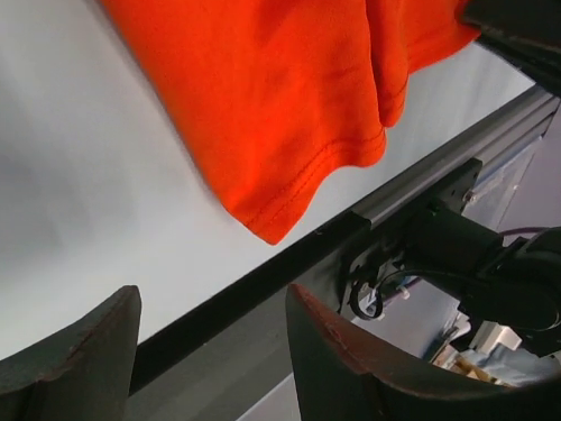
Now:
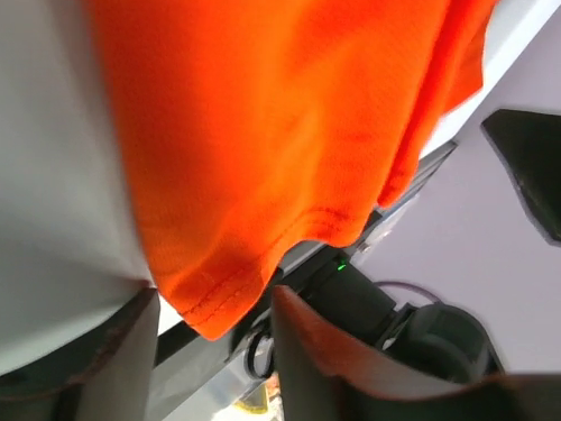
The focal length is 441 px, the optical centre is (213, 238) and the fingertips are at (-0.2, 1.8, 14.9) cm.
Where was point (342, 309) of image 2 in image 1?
[441, 247]
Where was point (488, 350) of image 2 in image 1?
out of view
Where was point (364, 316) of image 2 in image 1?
[466, 250]
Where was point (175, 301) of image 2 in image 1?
[238, 214]
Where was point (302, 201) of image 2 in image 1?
[318, 136]
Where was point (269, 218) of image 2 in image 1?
[290, 153]
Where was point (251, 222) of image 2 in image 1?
[276, 158]
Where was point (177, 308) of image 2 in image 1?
[241, 220]
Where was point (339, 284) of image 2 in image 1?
[437, 228]
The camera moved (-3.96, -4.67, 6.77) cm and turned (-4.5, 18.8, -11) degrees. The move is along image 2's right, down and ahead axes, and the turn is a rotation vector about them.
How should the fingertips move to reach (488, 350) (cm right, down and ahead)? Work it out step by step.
In image 1: out of view, so can't triangulate
Estimated depth ≈ 30.2 cm
Right of the camera ≈ 19.2 cm
Down from the camera ≈ 7.9 cm
From the fingertips = (right, down, depth) - fingertips = (19.2, 7.9, 30.2) - (-0.2, 1.8, 14.9) = (19.4, 6.1, 15.3) cm
Is that point where the fingertips would close? no
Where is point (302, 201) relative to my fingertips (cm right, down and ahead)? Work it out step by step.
In image 1: (318, 136)
Lens distortion: small
With the camera's turn undone = (318, 136) rotated by (4.5, -18.8, 11) degrees = (193, 110)
Disparity in x = 193 - 302 = -109 px
Pixels from centre = 193 - 213 = -20 px
Depth = (focal length × move right - pixels from centre × move ahead) / disparity = (441 × (-3.96) - (-20) × 6.77) / (-109) = (-1746.36 - (-135.4)) / (-109) = -1610.96 / (-109) = 14.8 cm
Right of the camera = (x - centre x) × depth / focal length = (302 - 213) × 14.8 / 441 = 3.0 cm
Down from the camera = (y - centre y) × depth / focal length = (201 - 238) × 14.8 / 441 = -1.2 cm
From the fingertips = (right, down, depth) - fingertips = (3.0, -1.2, 14.8) - (-0.2, 1.8, 14.9) = (3.2, -3.0, -0.1) cm
Is that point where the fingertips would close? no
